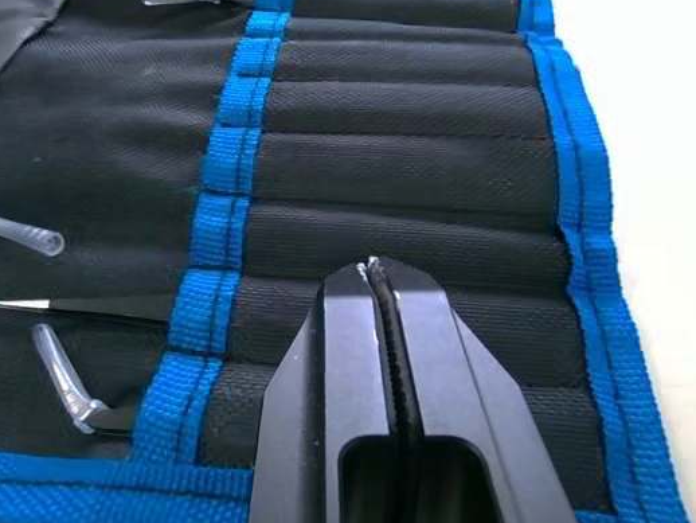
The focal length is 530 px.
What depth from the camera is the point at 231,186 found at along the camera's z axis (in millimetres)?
124

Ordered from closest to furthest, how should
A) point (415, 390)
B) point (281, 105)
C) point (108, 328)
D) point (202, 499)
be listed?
point (415, 390) → point (202, 499) → point (108, 328) → point (281, 105)

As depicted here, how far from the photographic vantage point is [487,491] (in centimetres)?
5.6

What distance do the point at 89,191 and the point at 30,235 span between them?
0.061ft

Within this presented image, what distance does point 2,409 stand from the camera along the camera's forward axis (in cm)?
10.3

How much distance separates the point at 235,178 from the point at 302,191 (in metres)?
0.016

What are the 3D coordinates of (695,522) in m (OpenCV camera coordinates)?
(0.060, 0.045, 0.096)

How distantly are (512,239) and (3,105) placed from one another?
142 mm

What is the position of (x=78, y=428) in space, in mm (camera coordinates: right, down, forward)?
(-53, 33, 101)

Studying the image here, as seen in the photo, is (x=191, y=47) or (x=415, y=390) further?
(x=191, y=47)

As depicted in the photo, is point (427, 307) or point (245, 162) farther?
point (245, 162)

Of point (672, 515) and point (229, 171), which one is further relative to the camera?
point (229, 171)

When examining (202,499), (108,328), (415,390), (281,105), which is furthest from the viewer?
(281,105)

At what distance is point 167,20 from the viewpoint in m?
0.166

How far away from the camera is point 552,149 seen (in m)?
0.132

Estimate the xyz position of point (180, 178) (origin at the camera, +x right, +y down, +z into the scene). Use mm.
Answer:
(-41, -20, 127)

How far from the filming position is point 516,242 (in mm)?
122

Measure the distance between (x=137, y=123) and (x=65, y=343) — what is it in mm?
58

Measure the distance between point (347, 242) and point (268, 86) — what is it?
5.1 cm

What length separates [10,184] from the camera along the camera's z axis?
12.6cm

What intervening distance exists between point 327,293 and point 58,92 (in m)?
0.115

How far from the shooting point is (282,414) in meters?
0.062

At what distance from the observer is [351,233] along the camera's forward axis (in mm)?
123
